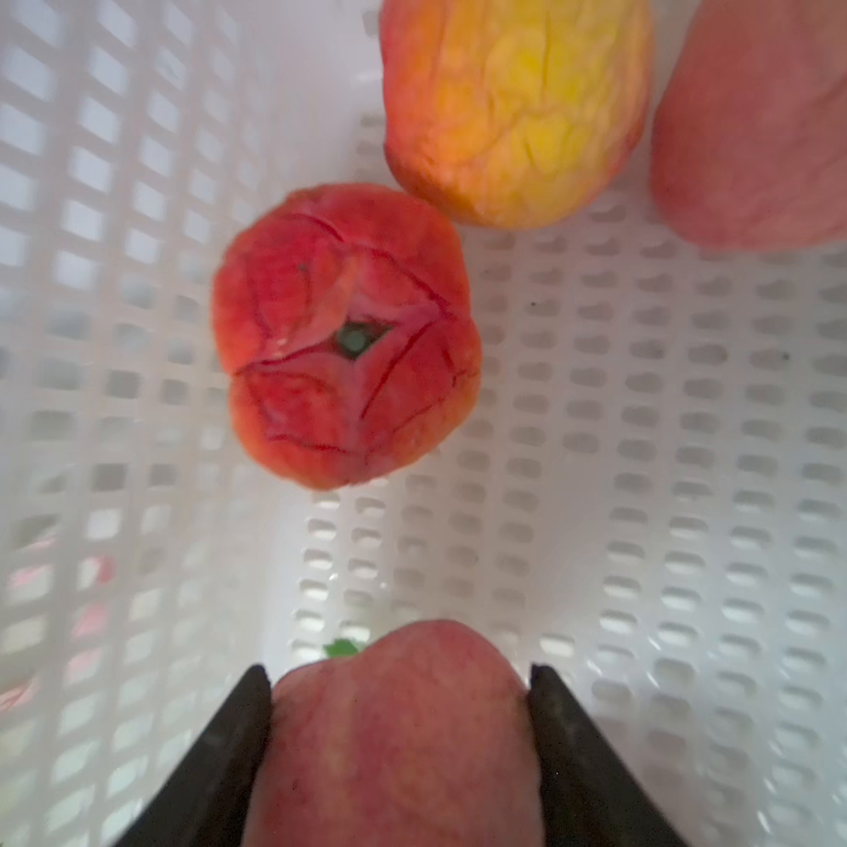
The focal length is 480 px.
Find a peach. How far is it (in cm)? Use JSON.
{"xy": [518, 83], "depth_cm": 9.5}
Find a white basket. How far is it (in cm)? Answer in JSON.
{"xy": [740, 507], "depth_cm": 13.4}
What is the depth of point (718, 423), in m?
0.136
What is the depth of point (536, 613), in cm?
14.4
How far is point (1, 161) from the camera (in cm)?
8.5
